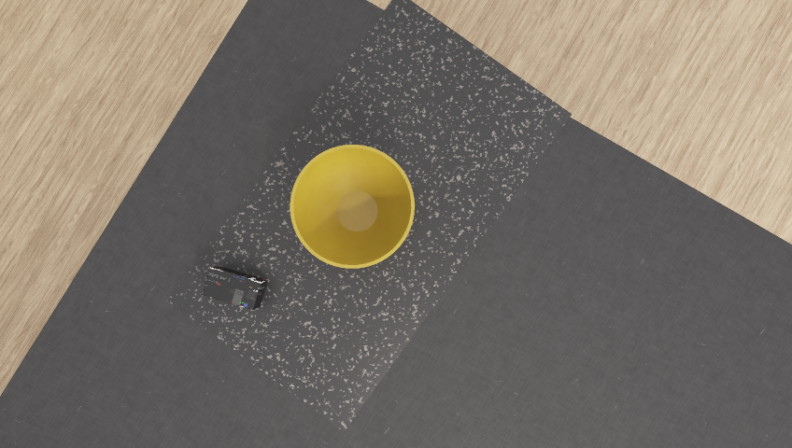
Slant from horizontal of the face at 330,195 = 47 degrees
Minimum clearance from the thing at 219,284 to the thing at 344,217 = 9.4 centimeters
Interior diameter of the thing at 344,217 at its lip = 15.8 centimeters
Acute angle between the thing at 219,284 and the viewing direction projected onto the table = 74 degrees
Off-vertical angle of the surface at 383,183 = 38 degrees
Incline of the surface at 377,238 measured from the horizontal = 51 degrees
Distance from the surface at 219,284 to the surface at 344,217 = 20.1 centimeters
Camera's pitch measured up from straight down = 3 degrees
